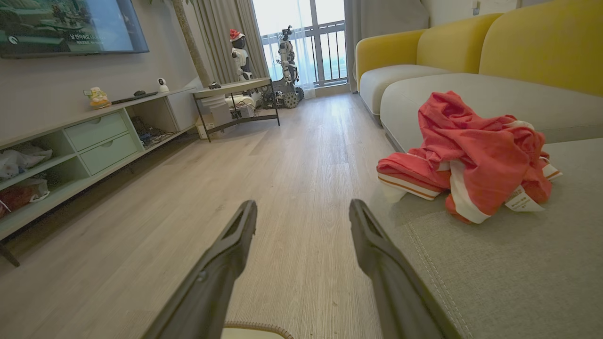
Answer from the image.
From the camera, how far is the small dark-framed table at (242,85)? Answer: It's 2.077m away.
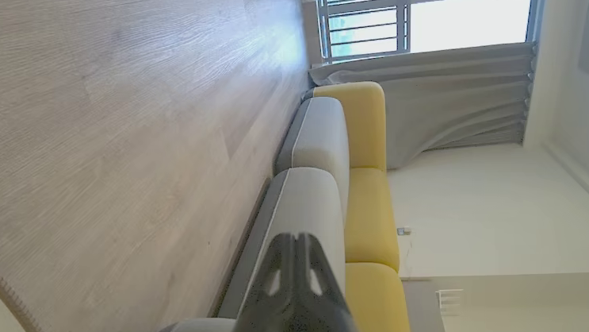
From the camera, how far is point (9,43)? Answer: It's 0.574m away.
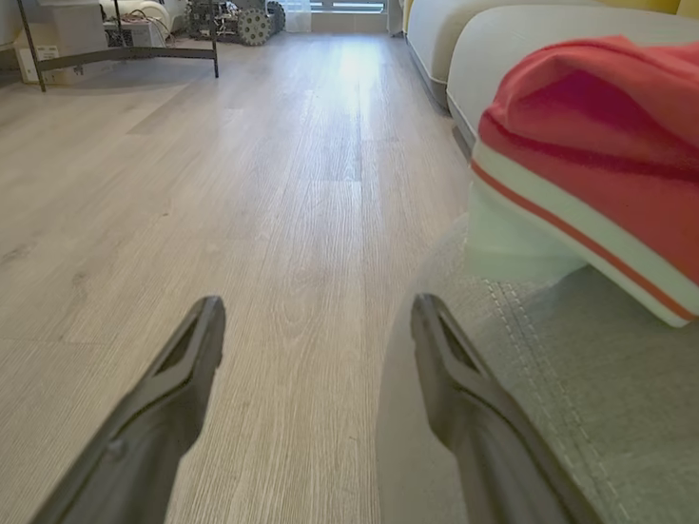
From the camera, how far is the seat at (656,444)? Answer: It's 0.152m away.
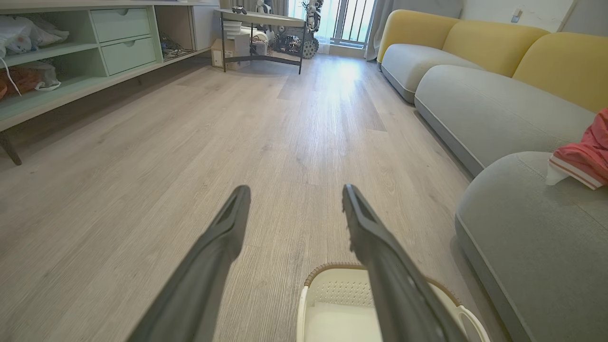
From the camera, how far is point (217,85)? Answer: It's 1.727m away.
